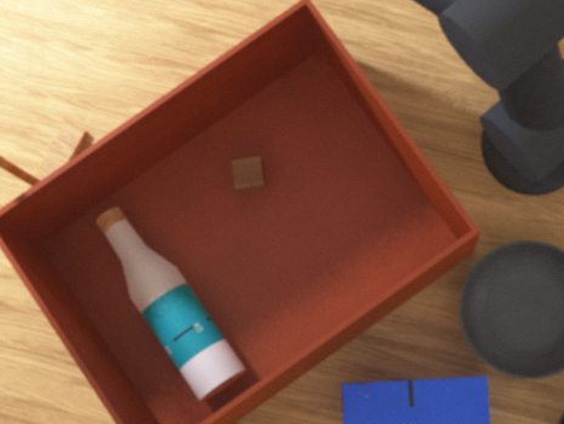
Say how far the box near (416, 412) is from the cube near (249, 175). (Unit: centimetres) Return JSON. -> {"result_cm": 32}
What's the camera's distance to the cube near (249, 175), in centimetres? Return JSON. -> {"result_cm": 139}
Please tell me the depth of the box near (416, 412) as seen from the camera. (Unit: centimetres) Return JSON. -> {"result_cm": 127}
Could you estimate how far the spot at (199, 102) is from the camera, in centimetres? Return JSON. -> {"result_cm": 134}
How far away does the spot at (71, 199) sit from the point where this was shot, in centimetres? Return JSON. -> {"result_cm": 136}
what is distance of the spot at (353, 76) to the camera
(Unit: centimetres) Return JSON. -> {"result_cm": 130}
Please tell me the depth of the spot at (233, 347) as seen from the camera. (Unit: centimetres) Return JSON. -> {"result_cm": 139}
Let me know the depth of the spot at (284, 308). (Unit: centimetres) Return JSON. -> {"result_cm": 139}
